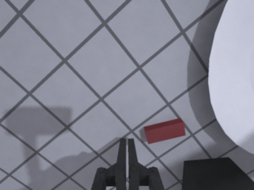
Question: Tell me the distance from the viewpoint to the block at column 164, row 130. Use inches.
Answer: 6.0 in

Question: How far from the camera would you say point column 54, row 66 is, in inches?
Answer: 5.4 in

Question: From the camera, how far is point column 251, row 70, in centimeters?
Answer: 14.2 cm

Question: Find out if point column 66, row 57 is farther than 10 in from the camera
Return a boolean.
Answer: false

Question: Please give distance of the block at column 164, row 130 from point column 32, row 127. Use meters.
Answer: 0.151 m

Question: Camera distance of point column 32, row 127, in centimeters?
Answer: 15.7 cm

